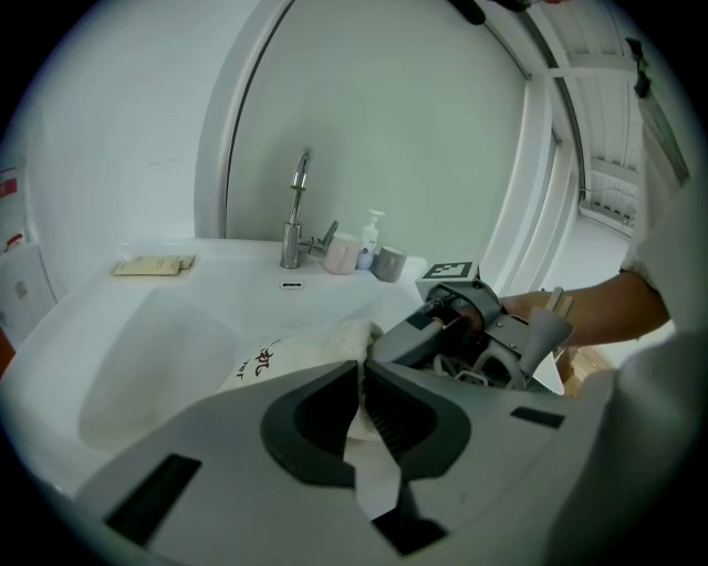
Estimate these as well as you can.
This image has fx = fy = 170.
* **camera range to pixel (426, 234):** 0.757 m
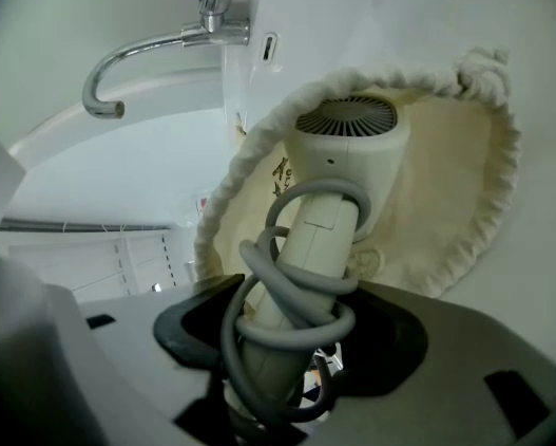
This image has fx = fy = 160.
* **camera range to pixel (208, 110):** 0.386 m
